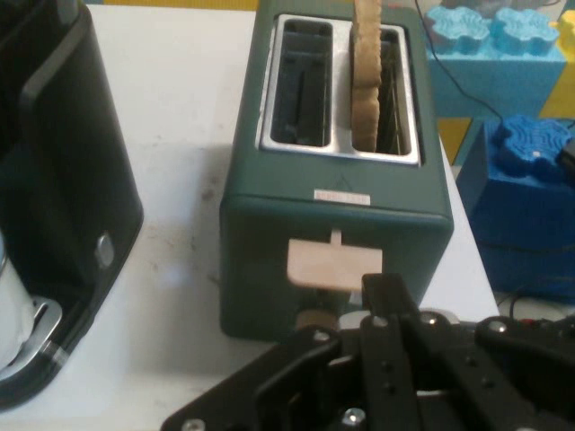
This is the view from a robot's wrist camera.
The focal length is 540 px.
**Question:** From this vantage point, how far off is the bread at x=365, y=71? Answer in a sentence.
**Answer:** The camera is 302 mm from the bread at x=365, y=71.

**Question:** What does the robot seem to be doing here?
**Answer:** It seems to be making toast, with its gripper near the toaster's lever.

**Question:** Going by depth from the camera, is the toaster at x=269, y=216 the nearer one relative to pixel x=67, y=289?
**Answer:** yes

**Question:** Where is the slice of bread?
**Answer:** The slice of bread is sticking up out of the right-hand slot of the toaster.

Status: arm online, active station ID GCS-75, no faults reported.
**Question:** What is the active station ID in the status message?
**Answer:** The active station ID is GCS-75.

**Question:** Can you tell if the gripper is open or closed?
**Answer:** The gripper's dark fingers are only partly in view, so it isn't clear whether it is open or closed.

